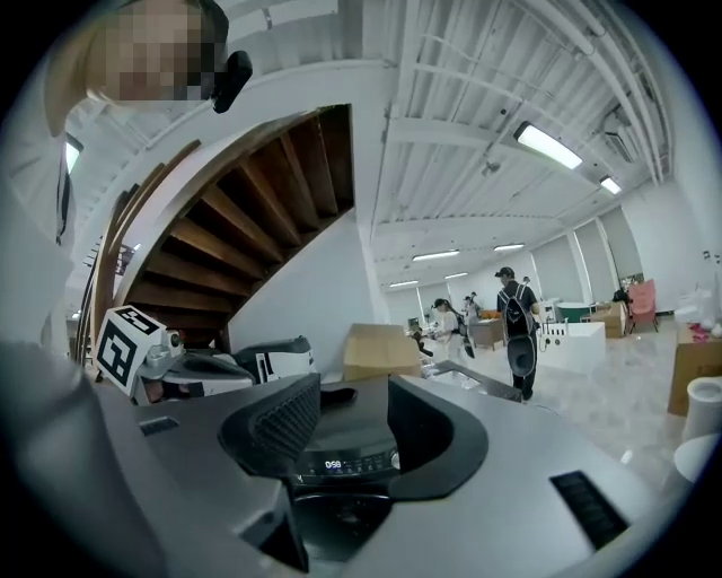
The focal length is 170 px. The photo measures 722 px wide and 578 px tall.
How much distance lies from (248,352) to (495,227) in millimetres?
4594

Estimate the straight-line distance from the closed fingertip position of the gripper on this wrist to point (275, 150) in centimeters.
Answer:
122.5

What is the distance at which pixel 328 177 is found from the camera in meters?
1.28

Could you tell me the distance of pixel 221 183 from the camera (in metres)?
0.77

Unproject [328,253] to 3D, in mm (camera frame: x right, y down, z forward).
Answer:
(-338, -397, 1894)

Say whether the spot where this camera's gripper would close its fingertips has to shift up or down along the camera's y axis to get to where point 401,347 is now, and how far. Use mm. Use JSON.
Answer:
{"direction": "down", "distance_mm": 395}

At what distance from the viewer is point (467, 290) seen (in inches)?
218.47

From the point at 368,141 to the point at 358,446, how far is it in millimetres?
1575

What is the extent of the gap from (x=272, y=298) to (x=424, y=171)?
218.1cm

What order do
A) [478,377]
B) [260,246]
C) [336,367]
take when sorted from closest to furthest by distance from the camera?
[478,377]
[260,246]
[336,367]

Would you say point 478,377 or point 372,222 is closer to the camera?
point 478,377

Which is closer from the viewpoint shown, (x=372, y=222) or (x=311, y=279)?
(x=311, y=279)

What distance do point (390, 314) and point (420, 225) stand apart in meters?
4.13

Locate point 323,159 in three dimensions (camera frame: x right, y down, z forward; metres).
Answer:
(-0.267, -0.970, 1.093)

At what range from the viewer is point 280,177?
1.02m

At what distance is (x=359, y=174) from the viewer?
1.28 m

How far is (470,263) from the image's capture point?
195.20 inches

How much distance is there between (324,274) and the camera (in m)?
1.86

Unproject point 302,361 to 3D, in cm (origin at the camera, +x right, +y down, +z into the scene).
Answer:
(-46.8, 61.8, 133.3)

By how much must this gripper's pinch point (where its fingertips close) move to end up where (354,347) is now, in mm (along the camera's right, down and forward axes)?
(-22, 388, 1134)

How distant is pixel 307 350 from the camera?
1.46m

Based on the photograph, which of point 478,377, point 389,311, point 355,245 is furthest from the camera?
point 389,311

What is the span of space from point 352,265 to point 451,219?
6.894 ft

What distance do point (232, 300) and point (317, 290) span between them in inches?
38.50

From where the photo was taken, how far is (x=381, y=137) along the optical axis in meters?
0.95

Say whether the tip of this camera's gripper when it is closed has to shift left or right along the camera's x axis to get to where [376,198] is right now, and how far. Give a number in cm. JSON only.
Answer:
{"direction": "right", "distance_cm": 19.0}
